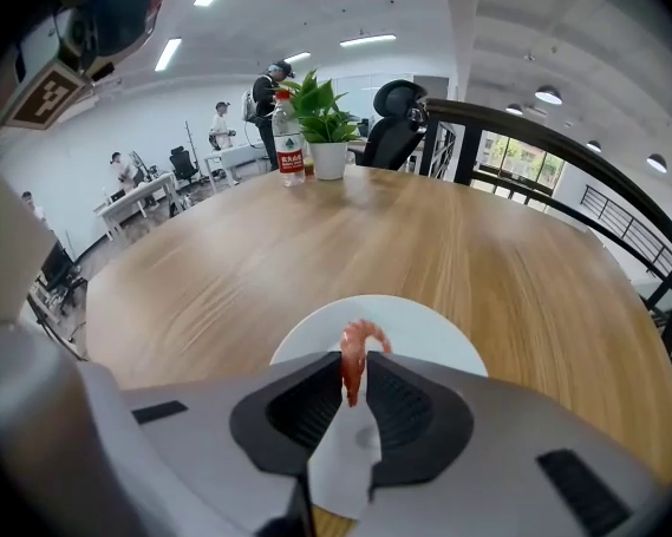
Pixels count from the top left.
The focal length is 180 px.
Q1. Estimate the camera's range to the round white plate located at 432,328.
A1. 13.7 centimetres

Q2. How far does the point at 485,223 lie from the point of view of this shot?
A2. 29.0 centimetres

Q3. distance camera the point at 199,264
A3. 23.9 centimetres

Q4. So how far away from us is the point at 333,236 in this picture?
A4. 27.1 centimetres

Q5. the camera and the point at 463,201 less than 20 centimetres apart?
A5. no

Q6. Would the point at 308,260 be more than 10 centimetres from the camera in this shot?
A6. yes

